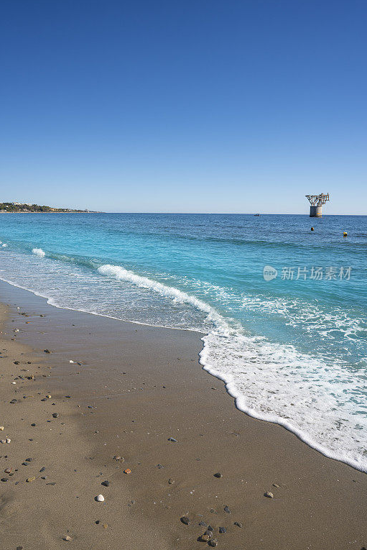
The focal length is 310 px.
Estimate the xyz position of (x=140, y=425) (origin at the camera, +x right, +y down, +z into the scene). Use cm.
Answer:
(-65, 228, 470)

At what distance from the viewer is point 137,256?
84.1 feet

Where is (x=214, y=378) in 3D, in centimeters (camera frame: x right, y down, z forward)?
(64, 213, 635)

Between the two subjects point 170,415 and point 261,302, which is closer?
point 170,415

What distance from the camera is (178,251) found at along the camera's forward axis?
28.0m

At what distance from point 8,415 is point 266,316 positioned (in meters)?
7.93

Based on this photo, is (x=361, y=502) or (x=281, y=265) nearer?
(x=361, y=502)

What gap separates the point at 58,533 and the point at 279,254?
2668 cm

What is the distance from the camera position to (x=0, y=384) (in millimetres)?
5782

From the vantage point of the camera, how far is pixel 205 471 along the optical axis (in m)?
3.83

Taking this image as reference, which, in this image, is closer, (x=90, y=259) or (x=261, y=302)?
(x=261, y=302)

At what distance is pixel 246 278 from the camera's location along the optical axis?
672 inches

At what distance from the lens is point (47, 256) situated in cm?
2612

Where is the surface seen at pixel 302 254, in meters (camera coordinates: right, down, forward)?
(10.80, -1.81, 27.82)

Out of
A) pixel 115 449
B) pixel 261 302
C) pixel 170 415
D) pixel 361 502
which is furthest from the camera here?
pixel 261 302

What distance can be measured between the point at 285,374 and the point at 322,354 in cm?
161

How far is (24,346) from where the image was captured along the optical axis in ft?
25.1

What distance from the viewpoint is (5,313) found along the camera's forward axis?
34.4 ft

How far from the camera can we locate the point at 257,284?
51.2 ft

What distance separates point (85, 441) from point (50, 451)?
1.49 ft

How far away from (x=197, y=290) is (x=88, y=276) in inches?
280

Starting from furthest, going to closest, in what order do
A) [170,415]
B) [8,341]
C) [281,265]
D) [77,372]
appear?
[281,265]
[8,341]
[77,372]
[170,415]

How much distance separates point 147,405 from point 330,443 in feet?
9.37
